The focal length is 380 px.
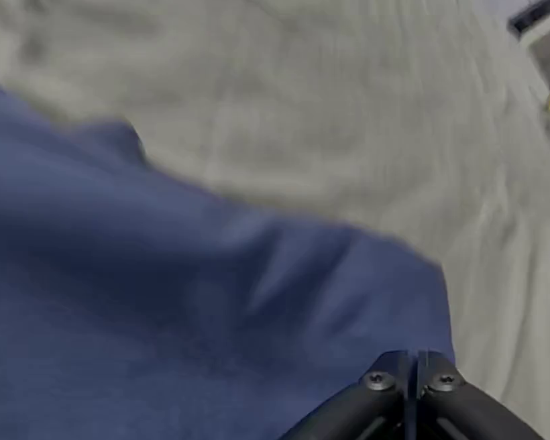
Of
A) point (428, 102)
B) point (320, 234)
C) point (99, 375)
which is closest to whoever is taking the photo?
point (99, 375)

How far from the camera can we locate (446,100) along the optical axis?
0.371 metres

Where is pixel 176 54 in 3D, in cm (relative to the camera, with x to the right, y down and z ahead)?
(-5.7, -8.4, 19.1)

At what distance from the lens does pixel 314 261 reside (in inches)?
6.72

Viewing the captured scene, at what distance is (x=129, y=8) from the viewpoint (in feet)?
0.600

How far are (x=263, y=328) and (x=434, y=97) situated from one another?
1.028 ft

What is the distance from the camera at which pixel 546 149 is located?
21.66 inches

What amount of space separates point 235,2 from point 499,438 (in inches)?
10.56

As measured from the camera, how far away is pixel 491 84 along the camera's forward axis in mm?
511

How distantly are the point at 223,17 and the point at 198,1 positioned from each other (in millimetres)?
19

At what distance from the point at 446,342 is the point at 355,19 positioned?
0.967 feet

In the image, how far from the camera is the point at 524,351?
0.250 metres

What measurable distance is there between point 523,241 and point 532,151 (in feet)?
0.822

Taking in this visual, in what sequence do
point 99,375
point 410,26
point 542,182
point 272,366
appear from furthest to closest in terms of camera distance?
point 542,182 > point 410,26 > point 272,366 > point 99,375

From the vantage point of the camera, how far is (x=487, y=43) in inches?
24.84

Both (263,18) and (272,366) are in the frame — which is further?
(263,18)

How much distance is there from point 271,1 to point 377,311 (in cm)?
22.8

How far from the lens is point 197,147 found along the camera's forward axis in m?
0.177

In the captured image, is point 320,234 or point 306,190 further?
point 306,190

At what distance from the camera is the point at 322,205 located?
8.10 inches

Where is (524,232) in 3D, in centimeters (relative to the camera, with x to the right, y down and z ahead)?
(26.2, 1.8, 34.5)

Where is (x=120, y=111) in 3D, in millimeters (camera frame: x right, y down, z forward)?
(-71, -44, 161)

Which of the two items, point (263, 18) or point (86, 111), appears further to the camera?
point (263, 18)
